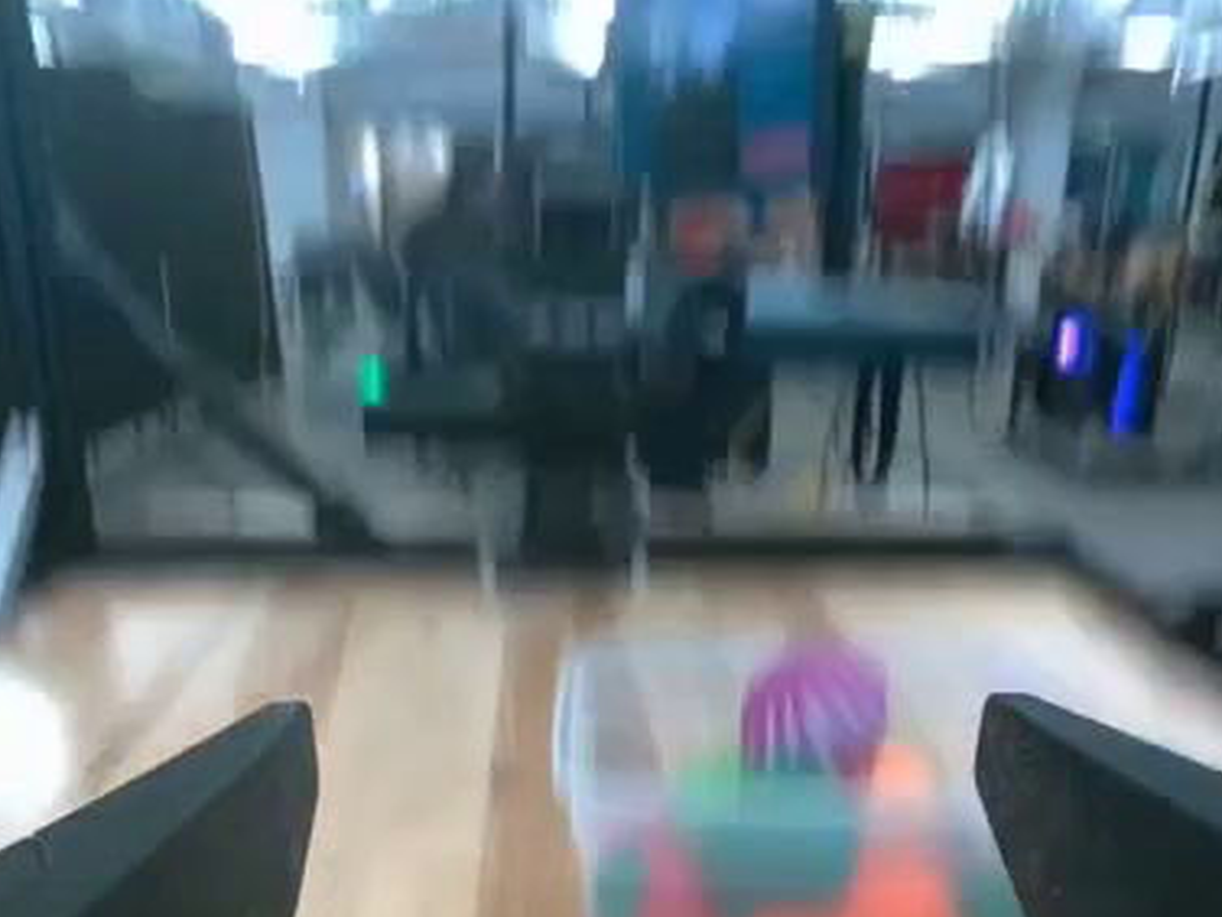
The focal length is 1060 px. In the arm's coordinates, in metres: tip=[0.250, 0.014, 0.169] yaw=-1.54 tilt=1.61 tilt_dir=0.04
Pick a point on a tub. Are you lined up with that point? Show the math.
Tub: pixel (791, 827)
Going straight down, the gripper lands: below the image
Error right in the image: about 0.068 m
Error up in the image: about 0.180 m
Image right, in the arm's axes = (cos(yaw), sin(yaw)) = (cos(-1.54), sin(-1.54)) = (0.031, -1.000)
Image up, in the arm's axes = (-sin(yaw), cos(yaw)) = (1.000, 0.031)
Move = error right * image right + error up * image up = 0.068 * (0.031, -1.000) + 0.180 * (1.000, 0.031) = (0.182, -0.062) m
New position = tip + move = (0.250, 0.014) + (0.182, -0.062) = (0.432, -0.048) m
Distance to move = sqrt(0.182^2 + (-0.062)^2) = 0.192 m
Lined up (within 0.02 m)? 0.192 >= 0.02, so no
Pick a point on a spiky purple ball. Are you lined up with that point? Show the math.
Spiky purple ball: pixel (817, 710)
Going straight down, the gripper lands: below the image
Error right in the image: about 0.087 m
Error up in the image: about 0.237 m
Image right, in the arm's axes = (cos(yaw), sin(yaw)) = (cos(-1.54), sin(-1.54)) = (0.031, -1.000)
Image up, in the arm's axes = (-sin(yaw), cos(yaw)) = (1.000, 0.031)
Move = error right * image right + error up * image up = 0.087 * (0.031, -1.000) + 0.237 * (1.000, 0.031) = (0.240, -0.080) m
New position = tip + move = (0.250, 0.014) + (0.240, -0.080) = (0.490, -0.066) m
Distance to move = sqrt(0.240^2 + (-0.080)^2) = 0.253 m
Lined up (within 0.02 m)? 0.253 >= 0.02, so no
